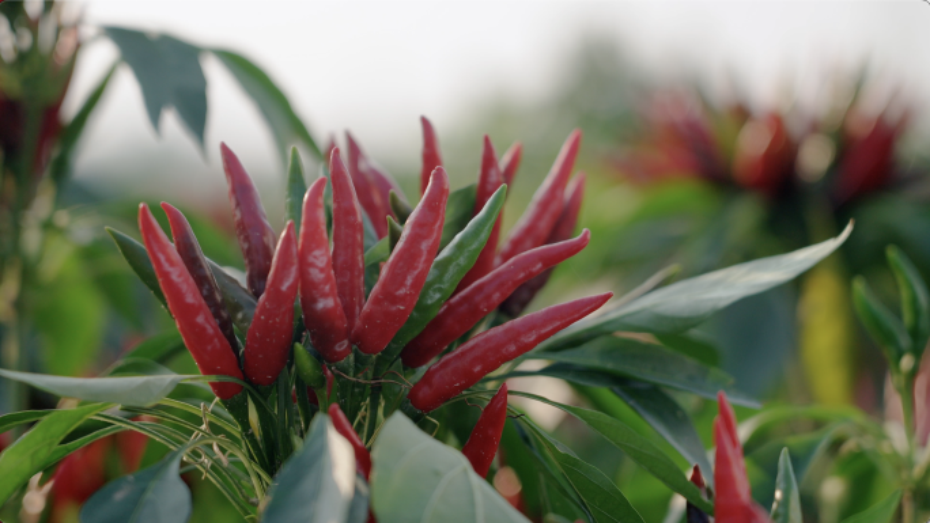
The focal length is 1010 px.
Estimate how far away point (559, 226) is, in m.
0.307
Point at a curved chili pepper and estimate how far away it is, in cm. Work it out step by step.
Location: (495, 349)
Edges: (408, 398), (612, 292)
Size in pixels = √((612 - 408)² + (398 - 292)²) = 230 px
Actual size ≈ 5.7 cm
Distance from the camera = focal length · actual size / size in pixels = 1010 · 5.7 / 230 = 25.0 cm
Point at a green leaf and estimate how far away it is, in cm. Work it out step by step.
Location: (695, 298)
Edges: (540, 349), (850, 230)
Size in pixels = √((850 - 540)² + (349 - 230)²) = 332 px
Actual size ≈ 9.2 cm
Distance from the camera = focal length · actual size / size in pixels = 1010 · 9.2 / 332 = 28.0 cm
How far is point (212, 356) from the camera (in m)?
0.238
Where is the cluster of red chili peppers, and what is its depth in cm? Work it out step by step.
Location: (392, 302)
Edges: (167, 306), (608, 294)
Size in pixels = √((608 - 167)² + (306 - 294)²) = 441 px
Actual size ≈ 10.8 cm
Distance from the camera = focal length · actual size / size in pixels = 1010 · 10.8 / 441 = 24.7 cm
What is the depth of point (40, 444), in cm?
23.7
